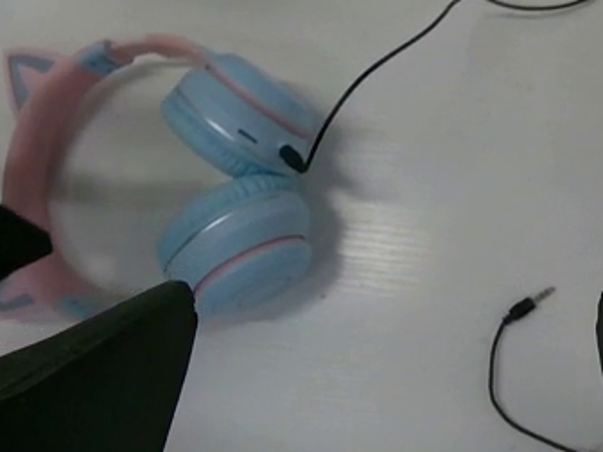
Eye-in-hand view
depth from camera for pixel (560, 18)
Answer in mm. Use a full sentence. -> In camera coordinates, pixel (560, 18) has a depth of 403 mm.
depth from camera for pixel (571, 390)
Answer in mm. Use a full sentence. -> In camera coordinates, pixel (571, 390) has a depth of 379 mm.
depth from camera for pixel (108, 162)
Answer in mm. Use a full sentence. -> In camera coordinates, pixel (108, 162) has a depth of 480 mm.
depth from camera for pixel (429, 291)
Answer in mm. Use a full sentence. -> In camera coordinates, pixel (429, 291) has a depth of 409 mm.
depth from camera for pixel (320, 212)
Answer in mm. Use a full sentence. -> In camera coordinates, pixel (320, 212) has a depth of 434 mm.
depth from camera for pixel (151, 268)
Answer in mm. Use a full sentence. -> In camera coordinates, pixel (151, 268) has a depth of 462 mm.
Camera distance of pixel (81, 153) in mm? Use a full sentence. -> Seen from the camera, pixel (81, 153) lies at a depth of 486 mm.
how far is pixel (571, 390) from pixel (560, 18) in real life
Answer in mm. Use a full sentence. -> The Euclidean distance from pixel (560, 18) to pixel (571, 390) measures 219 mm.
